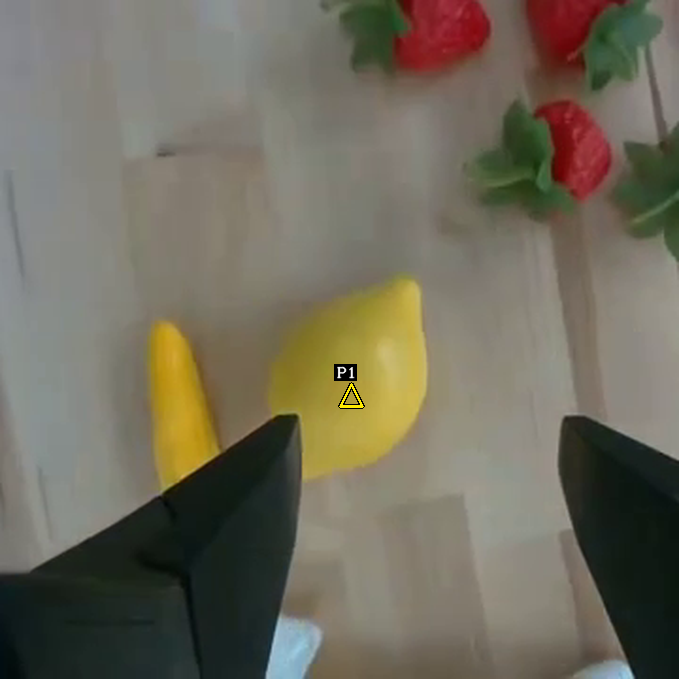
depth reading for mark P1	159 millimetres.
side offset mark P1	Left by 21 millimetres.
